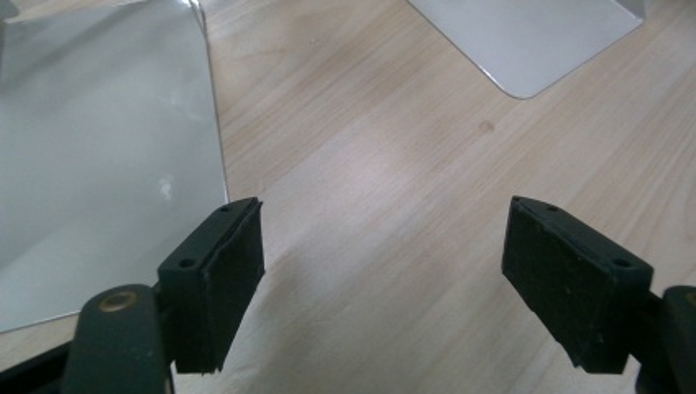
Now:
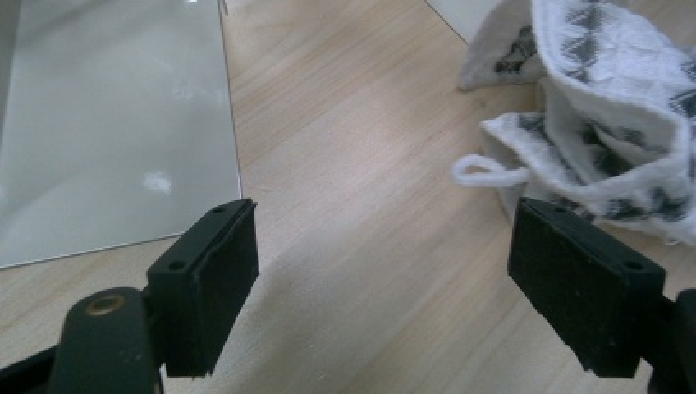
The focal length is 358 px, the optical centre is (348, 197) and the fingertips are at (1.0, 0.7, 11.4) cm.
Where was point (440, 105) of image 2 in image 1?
[444, 131]
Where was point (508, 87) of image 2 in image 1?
[516, 106]
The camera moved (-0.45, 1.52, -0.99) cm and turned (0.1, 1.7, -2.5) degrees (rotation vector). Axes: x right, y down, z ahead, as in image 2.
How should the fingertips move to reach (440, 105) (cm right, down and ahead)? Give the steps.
Same point in image 1: (444, 131)
Lens distortion: small
Corrected for the turn = (444, 131) rotated by (-0.1, -1.7, 2.5) degrees = (435, 136)
Parallax in y = 136 - 105 = 31 px
Pixels from centre = 136 - 197 = -61 px
Depth = (focal length * move down - pixels from centre * move ahead) / parallax = (358 * 1.52 - (-61) * (-0.99)) / 31 = (544.16 - 60.39) / 31 = 483.77 / 31 = 15.6 cm
Right of the camera = (x - centre x) * depth / focal length = (440 - 348) * 15.6 / 358 = 4.0 cm
Down from the camera = (y - centre y) * depth / focal length = (105 - 197) * 15.6 / 358 = -4.0 cm
From the fingertips = (right, down, depth) - fingertips = (4.0, -4.0, 15.6) - (1.0, 0.7, 11.4) = (3.0, -4.7, 4.2) cm
If I closed now, would that point be between the fingertips? no
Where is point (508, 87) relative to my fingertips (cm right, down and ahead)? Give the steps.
Same point in image 1: (516, 106)
Lens distortion: small
Corrected for the turn = (516, 106) rotated by (-0.1, -1.7, 2.5) degrees = (507, 115)
Parallax in y = 115 - 87 = 28 px
Pixels from centre = 115 - 197 = -82 px
Depth = (focal length * move down - pixels from centre * move ahead) / parallax = (358 * 1.52 - (-82) * (-0.99)) / 28 = (544.16 - 81.18) / 28 = 462.98 / 28 = 16.5 cm
Right of the camera = (x - centre x) * depth / focal length = (508 - 348) * 16.5 / 358 = 7.4 cm
Down from the camera = (y - centre y) * depth / focal length = (87 - 197) * 16.5 / 358 = -5.1 cm
From the fingertips = (right, down, depth) - fingertips = (7.4, -5.1, 16.5) - (1.0, 0.7, 11.4) = (6.4, -5.8, 5.1) cm
If I closed now, would that point be between the fingertips? no
